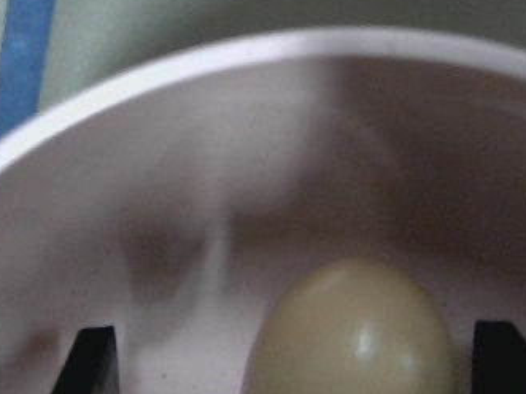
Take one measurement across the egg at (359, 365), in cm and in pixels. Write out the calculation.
Real span ≈ 3.9 cm
Edge pixels: (248, 365), (455, 365)
Span in the image = 455 - 248 = 207 px
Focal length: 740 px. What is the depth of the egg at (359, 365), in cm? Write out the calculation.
Distance = focal length * real span / span in the image = 740 * 3.9 / 207 = 13.9 cm
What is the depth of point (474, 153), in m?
0.14
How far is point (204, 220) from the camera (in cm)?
15.8
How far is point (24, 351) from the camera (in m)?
0.14
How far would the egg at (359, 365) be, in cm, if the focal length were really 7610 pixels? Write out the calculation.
Distance = focal length * real span / span in the image = 7610 * 3.9 / 207 = 143.4 cm
